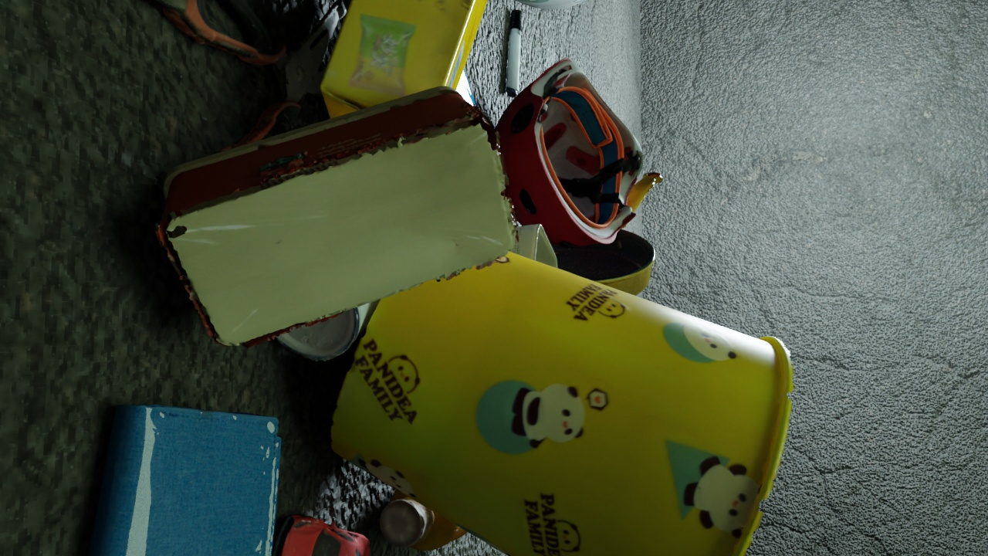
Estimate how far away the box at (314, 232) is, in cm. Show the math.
Edge pixels: (172, 262), (502, 163)
Real size ≈ 17.9 cm
Apparent size = √((502 − 172)² + (262 − 163)²) = 345 px
Focal length ≈ 710 px
Depth = focal length × real size / apparent size = 710 × 17.9 / 345 = 36.8 cm
